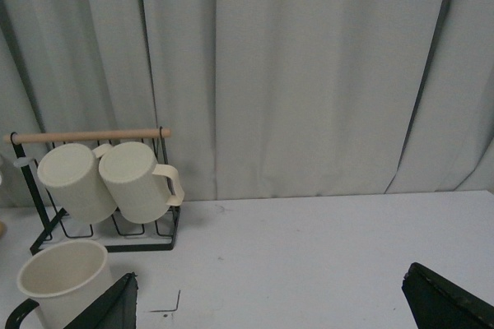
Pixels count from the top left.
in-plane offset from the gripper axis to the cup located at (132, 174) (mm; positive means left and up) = [+136, -112]
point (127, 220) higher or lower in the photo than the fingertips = higher
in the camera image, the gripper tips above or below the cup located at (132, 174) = below
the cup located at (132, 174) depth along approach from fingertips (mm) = 307
